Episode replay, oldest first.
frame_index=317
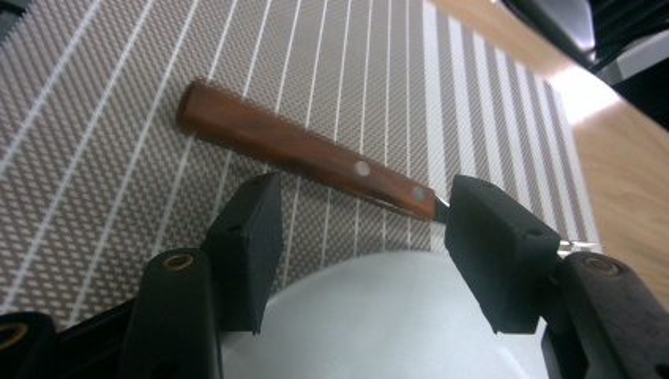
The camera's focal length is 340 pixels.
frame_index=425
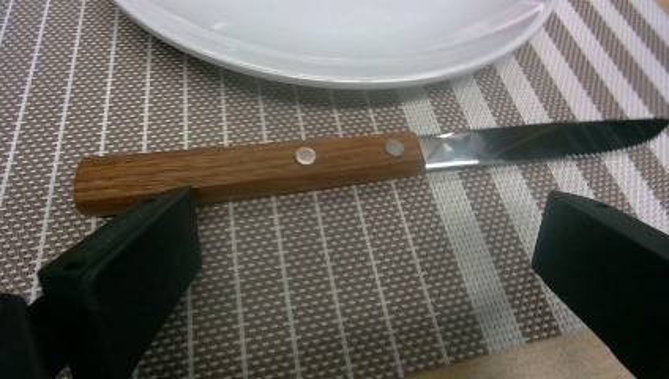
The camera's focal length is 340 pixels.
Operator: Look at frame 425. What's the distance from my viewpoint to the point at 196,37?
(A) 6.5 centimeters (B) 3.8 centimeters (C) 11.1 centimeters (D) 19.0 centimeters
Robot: (C)
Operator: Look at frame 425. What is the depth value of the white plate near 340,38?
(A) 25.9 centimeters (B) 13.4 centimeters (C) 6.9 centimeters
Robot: (B)
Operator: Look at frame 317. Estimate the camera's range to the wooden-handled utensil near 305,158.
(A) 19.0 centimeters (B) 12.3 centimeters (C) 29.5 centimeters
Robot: (B)
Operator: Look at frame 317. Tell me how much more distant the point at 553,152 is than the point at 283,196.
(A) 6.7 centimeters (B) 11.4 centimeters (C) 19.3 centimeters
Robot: (B)
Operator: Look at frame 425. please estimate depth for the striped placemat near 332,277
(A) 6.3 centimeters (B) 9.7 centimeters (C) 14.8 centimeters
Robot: (B)
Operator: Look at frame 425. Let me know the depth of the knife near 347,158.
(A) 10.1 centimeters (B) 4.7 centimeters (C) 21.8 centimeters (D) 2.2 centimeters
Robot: (A)
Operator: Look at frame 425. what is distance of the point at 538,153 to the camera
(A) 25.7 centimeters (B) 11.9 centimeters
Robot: (B)
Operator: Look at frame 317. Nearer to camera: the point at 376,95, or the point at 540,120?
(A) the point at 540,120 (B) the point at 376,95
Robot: (B)
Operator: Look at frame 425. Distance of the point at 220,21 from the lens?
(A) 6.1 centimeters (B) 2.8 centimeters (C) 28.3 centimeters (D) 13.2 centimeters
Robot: (D)
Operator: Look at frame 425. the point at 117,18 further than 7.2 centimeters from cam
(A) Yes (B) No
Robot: (A)
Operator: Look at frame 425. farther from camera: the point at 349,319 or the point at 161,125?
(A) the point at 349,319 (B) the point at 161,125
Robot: (B)
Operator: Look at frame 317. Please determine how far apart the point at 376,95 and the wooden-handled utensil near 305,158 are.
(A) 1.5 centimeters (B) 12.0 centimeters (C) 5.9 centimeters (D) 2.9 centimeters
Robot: (C)
